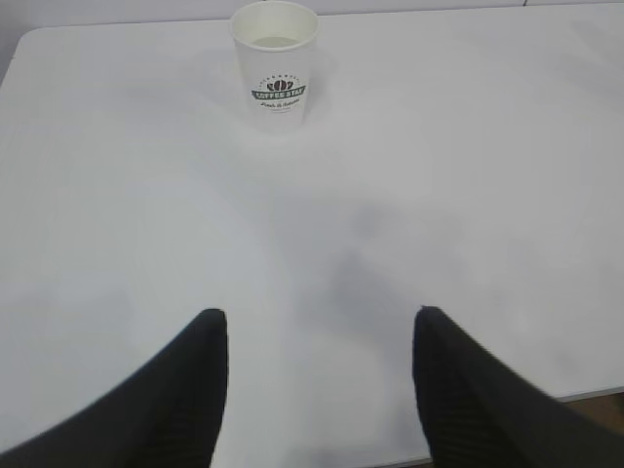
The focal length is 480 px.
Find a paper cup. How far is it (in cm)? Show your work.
Location: (274, 33)
Edge pixels: (239, 60), (309, 70)
Apparent size = √((309 - 239)² + (70 - 60)²) = 71 px
Actual size ≈ 5.7 cm
Distance = focal length × actual size / apparent size = 480 × 5.7 / 71 = 38.5 cm
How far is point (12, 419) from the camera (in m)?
0.27
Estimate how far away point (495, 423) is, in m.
0.07
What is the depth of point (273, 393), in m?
0.29
